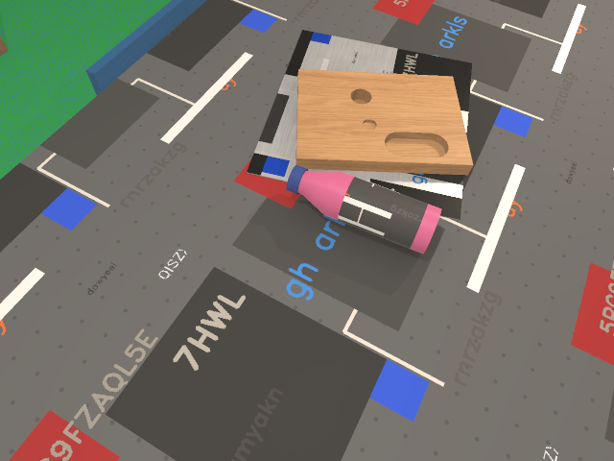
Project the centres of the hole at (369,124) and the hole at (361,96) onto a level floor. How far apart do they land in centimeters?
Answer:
4.9
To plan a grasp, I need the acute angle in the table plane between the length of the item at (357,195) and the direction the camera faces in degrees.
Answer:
71
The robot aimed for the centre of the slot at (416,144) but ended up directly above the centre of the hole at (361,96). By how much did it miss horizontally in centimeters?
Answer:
10.0
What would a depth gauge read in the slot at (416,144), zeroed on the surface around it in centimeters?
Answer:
1.2
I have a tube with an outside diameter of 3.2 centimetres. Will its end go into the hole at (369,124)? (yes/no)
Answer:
no
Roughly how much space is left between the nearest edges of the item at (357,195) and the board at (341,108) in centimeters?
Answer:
2.0
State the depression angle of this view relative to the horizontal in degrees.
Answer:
58
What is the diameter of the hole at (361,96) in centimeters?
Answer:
2.7
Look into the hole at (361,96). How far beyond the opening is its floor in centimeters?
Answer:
1.8
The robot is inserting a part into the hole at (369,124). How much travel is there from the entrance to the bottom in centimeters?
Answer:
0.4
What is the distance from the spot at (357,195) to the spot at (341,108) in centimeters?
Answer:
15.9
